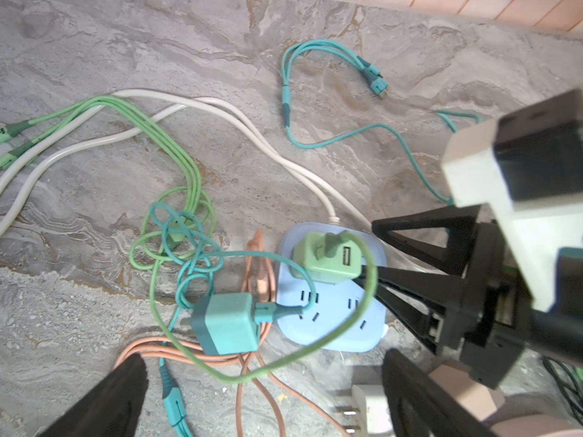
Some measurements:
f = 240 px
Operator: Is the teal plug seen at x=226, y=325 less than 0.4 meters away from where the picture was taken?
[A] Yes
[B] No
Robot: [A]
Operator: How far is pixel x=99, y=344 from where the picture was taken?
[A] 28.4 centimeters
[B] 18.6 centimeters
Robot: [B]
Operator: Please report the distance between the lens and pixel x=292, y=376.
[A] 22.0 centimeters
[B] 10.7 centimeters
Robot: [A]
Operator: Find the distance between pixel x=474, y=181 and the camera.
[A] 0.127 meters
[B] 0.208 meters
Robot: [A]
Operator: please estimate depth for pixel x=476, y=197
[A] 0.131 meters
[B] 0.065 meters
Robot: [A]
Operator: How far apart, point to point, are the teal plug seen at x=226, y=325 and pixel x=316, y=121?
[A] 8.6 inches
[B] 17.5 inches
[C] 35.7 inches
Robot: [A]
